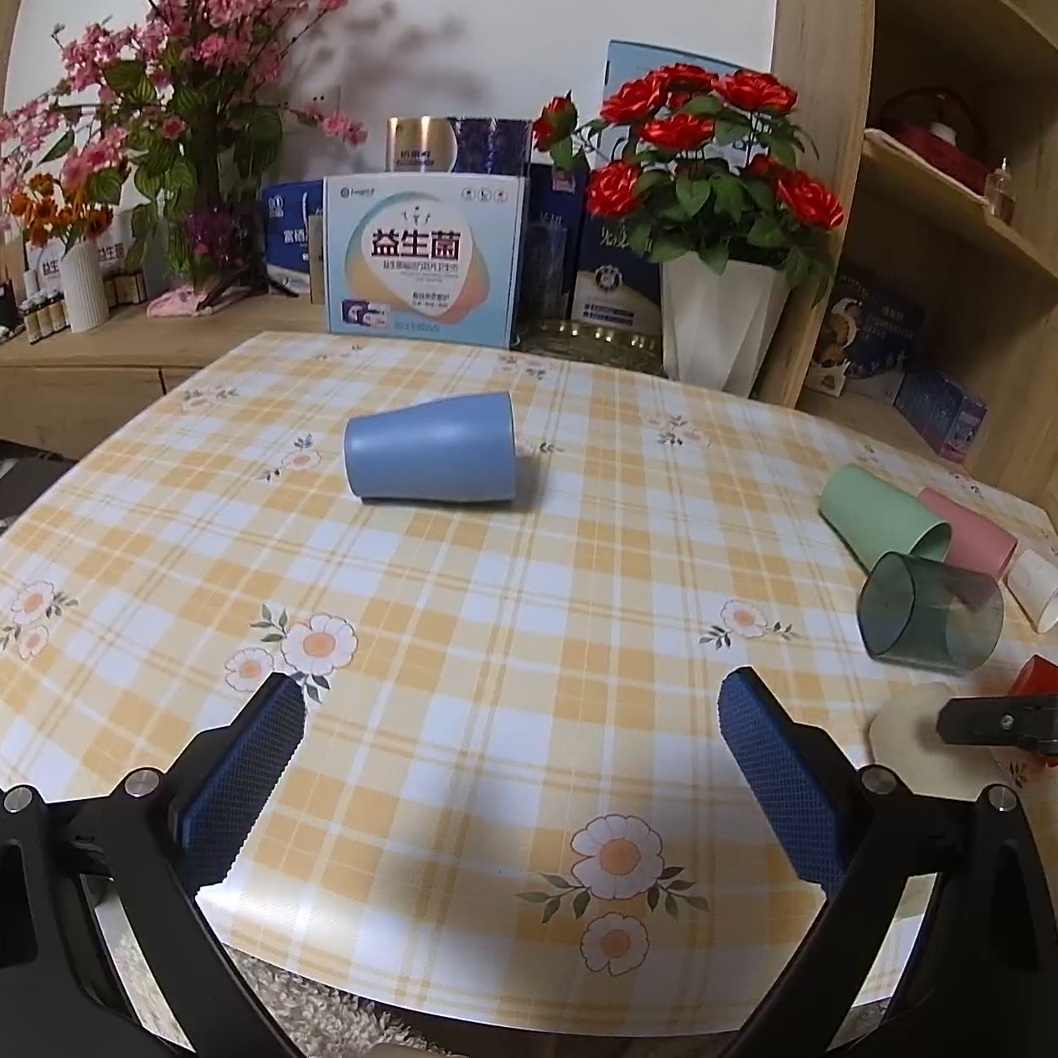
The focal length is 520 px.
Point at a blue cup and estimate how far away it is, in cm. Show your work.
Location: (444, 451)
Opposite edges: (344, 454), (514, 446)
Apparent size = √((514 − 344)² + (454 − 446)²) = 170 px
True size ≈ 10.5 cm
Depth = focal length × true size / apparent size = 520 × 10.5 / 170 = 32.1 cm
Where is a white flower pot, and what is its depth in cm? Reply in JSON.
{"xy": [719, 322], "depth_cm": 52.3}
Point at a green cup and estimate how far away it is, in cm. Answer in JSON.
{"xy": [877, 518], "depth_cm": 30.7}
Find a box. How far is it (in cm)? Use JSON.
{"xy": [420, 250], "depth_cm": 60.0}
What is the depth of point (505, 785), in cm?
19.8
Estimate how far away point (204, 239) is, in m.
0.751
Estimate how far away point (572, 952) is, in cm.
14.2
